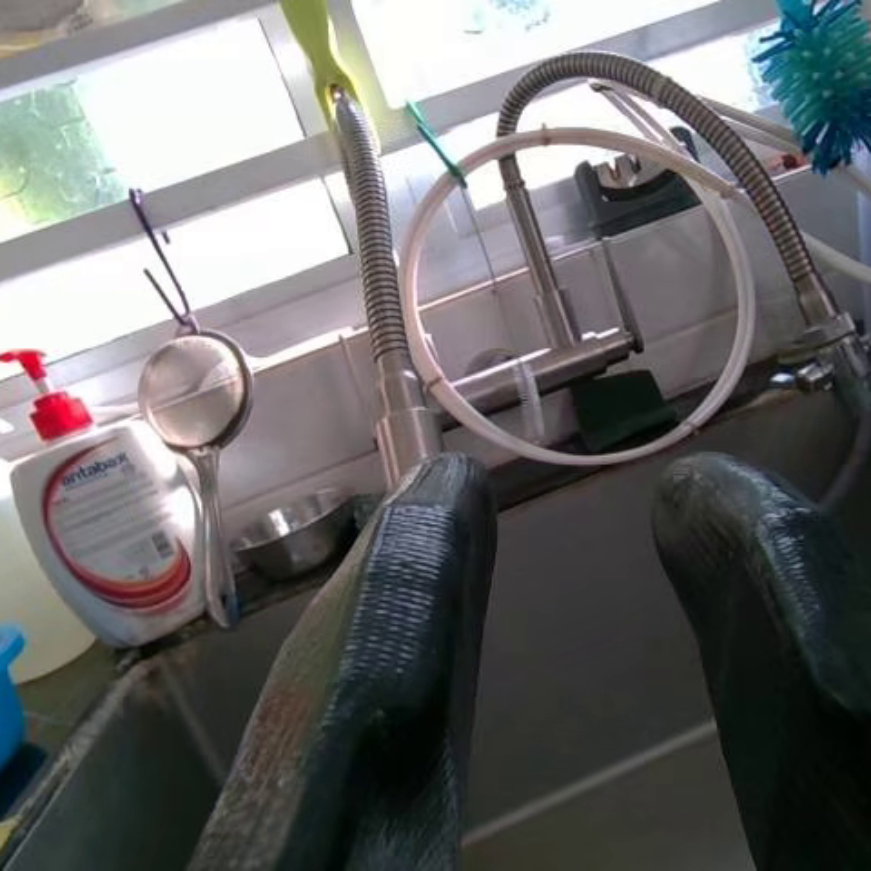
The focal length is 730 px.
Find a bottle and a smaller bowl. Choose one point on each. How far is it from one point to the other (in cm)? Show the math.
Bottle: at (111, 508), depth ≈ 43.1 cm
Smaller bowl: at (303, 534), depth ≈ 45.8 cm
Difference across the image ≈ 10.9 cm
Depth difference = 45.8 - 43.1 = 2.7 cm
Straight-line distance = √(difference across the image² + depth difference²) = √(10.9² + 2.7²) = 11.2 cm
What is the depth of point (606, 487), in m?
0.481
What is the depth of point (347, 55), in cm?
47.3
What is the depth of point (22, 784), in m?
0.327
